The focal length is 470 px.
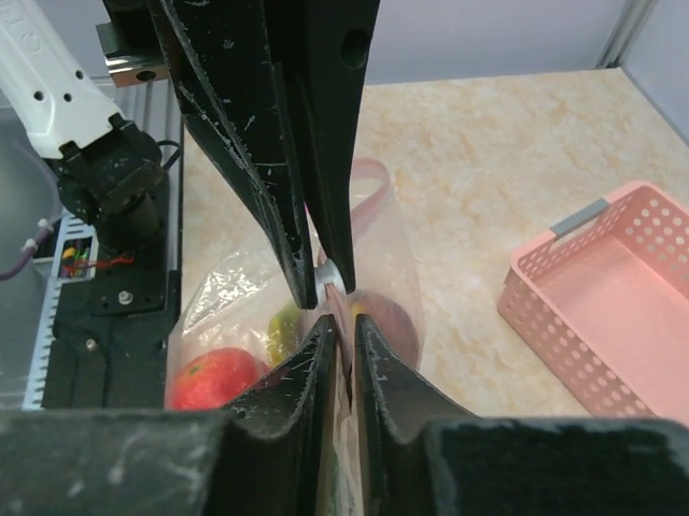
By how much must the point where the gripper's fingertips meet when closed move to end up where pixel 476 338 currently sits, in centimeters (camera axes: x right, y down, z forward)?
(13.3, 6.0, 31.8)

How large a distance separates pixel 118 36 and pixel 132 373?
36.2 centimetres

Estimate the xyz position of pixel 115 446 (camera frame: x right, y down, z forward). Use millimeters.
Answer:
(-16, 13, 32)

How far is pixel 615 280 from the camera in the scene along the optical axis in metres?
0.512

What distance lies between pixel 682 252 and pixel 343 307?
0.488 meters

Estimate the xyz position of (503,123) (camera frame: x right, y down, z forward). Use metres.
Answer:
(0.230, -0.196, 0.667)

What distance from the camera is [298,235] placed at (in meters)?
0.134

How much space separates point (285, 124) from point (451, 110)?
61.7 cm

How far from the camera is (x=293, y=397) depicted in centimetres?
8.3

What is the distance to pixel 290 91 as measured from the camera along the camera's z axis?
0.384ft

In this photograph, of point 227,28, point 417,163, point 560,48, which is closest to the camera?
point 227,28

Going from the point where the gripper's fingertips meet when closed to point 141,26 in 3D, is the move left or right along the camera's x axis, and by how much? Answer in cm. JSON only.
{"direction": "left", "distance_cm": 6.1}

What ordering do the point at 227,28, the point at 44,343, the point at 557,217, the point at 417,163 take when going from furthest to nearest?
1. the point at 417,163
2. the point at 557,217
3. the point at 44,343
4. the point at 227,28

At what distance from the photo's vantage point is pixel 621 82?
73.9cm

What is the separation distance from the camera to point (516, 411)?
424 millimetres

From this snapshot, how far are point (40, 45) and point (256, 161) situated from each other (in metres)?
0.344

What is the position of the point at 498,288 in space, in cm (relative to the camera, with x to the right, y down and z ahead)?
(16.8, 3.3, 50.2)

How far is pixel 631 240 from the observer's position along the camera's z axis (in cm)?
52.7

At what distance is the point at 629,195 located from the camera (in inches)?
18.95

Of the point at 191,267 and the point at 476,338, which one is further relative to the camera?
the point at 191,267

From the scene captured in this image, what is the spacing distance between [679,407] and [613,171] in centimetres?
32.3

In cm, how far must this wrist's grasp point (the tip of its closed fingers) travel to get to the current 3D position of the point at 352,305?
1.0

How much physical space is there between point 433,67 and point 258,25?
29.33 inches

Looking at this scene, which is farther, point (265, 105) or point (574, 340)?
point (574, 340)

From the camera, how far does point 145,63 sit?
0.146 m

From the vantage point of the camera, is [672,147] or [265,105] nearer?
[265,105]

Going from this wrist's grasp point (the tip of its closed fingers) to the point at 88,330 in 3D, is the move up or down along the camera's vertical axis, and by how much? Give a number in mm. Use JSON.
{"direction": "down", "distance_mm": 49}
